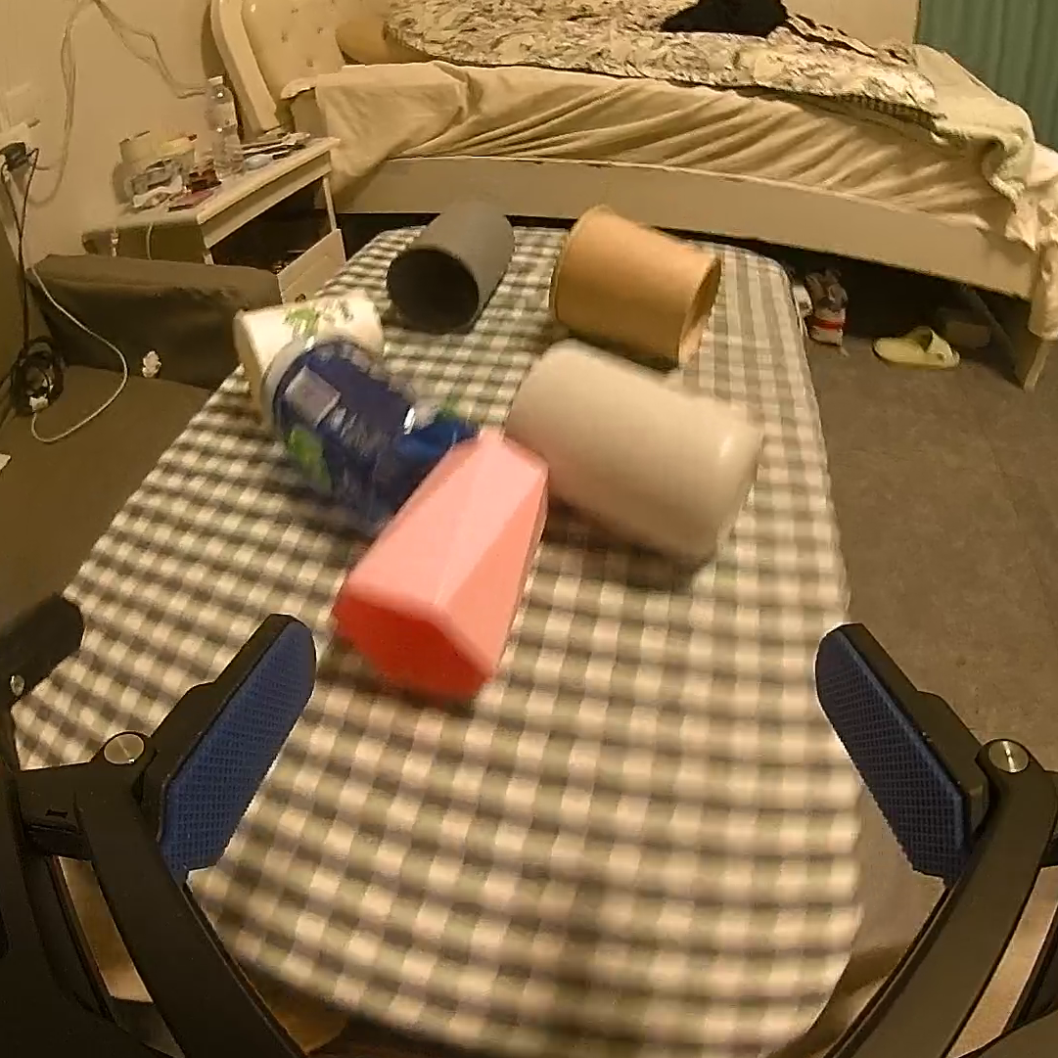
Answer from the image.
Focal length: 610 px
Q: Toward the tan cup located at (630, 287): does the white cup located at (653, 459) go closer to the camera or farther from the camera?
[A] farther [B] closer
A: A
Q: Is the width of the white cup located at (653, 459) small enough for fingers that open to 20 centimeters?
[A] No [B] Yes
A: B
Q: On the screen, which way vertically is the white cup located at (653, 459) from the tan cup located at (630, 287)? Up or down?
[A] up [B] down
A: B
